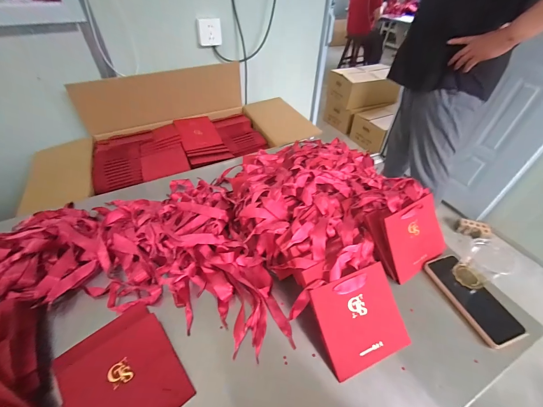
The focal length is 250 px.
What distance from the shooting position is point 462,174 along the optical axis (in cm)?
160.9

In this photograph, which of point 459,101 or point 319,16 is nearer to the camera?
point 459,101

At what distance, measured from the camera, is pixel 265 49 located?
43.44 inches

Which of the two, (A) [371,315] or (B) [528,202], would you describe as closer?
(A) [371,315]

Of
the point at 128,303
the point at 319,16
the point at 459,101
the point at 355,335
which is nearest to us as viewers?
the point at 355,335

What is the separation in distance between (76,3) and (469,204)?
2106 millimetres

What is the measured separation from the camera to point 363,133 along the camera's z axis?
2222 mm

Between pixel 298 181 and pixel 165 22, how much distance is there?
0.951 metres

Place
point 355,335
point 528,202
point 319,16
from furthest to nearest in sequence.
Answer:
point 528,202 > point 319,16 > point 355,335

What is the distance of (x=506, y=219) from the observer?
1578 millimetres

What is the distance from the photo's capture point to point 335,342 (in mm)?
391

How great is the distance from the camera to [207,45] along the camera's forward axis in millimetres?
986

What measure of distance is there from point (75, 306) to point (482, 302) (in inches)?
30.05

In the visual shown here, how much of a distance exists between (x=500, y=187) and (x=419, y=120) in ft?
2.545

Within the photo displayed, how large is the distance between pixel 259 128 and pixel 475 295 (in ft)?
2.620

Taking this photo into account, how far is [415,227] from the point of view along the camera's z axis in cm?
50.4

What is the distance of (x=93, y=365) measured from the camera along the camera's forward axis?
367mm

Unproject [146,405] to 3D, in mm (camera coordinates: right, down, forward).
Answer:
(-169, 273, 340)

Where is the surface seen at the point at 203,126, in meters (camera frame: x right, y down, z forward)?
(-0.263, -0.298, 0.979)

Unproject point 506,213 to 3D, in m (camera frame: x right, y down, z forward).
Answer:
(1.466, 0.065, 1.571)

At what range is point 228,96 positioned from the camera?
1.352m

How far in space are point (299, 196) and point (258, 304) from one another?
0.715 feet

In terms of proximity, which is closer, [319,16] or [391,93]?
[319,16]
